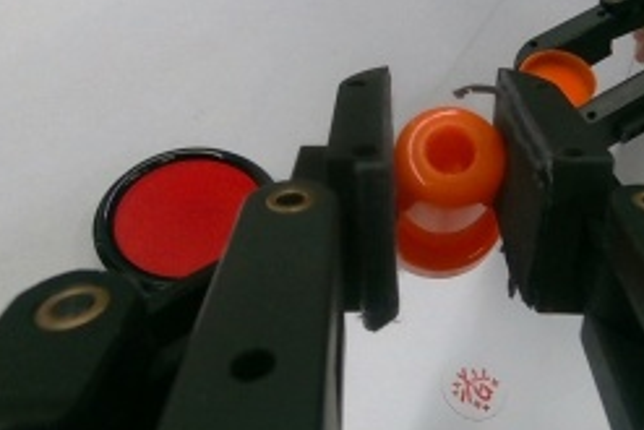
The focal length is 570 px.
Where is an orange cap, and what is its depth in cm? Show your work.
Location: (572, 74)
Edges: (532, 52), (593, 92)
Span in the image = sqrt((593 - 532)^2 + (92 - 52)^2) = 73 px
True span ≈ 2.5 cm
Distance = focal length * true span / span in the image = 570 * 2.5 / 73 = 19.5 cm
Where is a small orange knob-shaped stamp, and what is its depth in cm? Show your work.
Location: (447, 155)
Edges: (449, 108), (449, 274)
Span in the image = 274 - 108 = 166 px
True span ≈ 3.0 cm
Distance = focal length * true span / span in the image = 570 * 3.0 / 166 = 10.3 cm
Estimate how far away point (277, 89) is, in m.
0.29
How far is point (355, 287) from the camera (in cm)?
8.4
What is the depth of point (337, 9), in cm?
34.4
